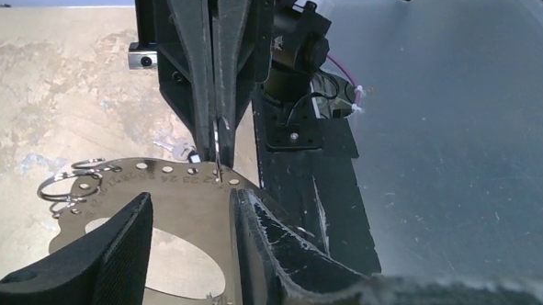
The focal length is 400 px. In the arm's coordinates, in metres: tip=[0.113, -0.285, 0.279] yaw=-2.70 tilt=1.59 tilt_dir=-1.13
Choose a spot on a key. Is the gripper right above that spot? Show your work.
Key: at (180, 152)
Spot straight below the gripper: (197, 205)
Gap right in the picture ≈ -0.043 m
Gap up in the picture ≈ 0.236 m
Picture right, in the arm's axes = (cos(yaw), sin(yaw)) = (cos(-2.70), sin(-2.70)) = (-0.904, -0.427)
Picture up, in the arm's axes = (-sin(yaw), cos(yaw)) = (0.427, -0.904)
Move = gap right * picture right + gap up * picture up = -0.043 * (-0.904, -0.427) + 0.236 * (0.427, -0.904) = (0.140, -0.195) m
New position = tip + move = (0.113, -0.285) + (0.140, -0.195) = (0.253, -0.480) m
Distance to move = sqrt(0.140^2 + (-0.195)^2) = 0.240 m
Lined up (within 0.02 m)? 0.240 >= 0.02, so no
